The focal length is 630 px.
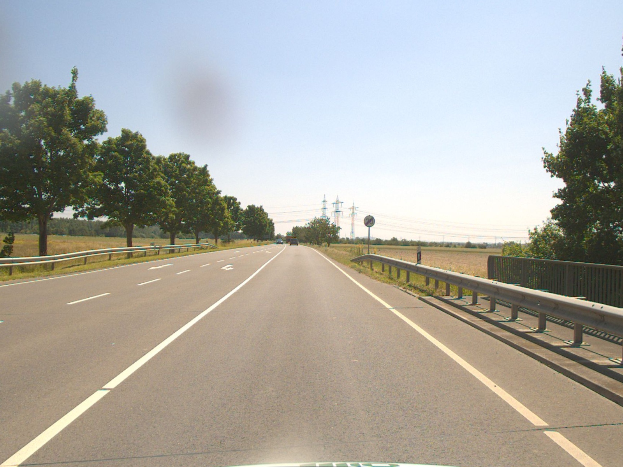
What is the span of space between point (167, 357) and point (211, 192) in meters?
71.6

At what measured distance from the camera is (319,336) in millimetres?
9523

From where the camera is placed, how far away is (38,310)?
12753 millimetres

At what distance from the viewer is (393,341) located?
914cm

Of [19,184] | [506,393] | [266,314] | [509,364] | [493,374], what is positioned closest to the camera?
[506,393]

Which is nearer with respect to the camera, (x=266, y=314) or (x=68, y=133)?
(x=266, y=314)

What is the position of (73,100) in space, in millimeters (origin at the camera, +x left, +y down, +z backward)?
(12231, -6489, -32350)

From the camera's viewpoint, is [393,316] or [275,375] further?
[393,316]

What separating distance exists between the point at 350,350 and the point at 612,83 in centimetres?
1680

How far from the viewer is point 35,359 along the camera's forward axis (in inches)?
298

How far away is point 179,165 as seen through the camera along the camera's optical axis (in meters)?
62.1

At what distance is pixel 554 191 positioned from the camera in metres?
21.4

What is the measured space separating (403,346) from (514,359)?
153 centimetres

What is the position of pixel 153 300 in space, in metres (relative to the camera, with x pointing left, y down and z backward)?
(3.78, 1.52, -15.02)

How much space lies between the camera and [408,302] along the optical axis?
1476 centimetres

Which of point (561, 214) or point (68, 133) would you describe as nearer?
point (561, 214)

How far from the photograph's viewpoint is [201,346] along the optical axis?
8551 mm

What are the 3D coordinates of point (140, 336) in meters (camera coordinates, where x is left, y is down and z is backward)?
(2.55, 1.46, -9.38)

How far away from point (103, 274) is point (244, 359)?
62.4ft

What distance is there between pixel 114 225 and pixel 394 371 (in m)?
45.5

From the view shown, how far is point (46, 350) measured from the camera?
8.13 metres

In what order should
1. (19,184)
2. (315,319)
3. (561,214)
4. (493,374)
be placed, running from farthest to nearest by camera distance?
1. (19,184)
2. (561,214)
3. (315,319)
4. (493,374)

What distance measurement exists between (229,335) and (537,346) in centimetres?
446
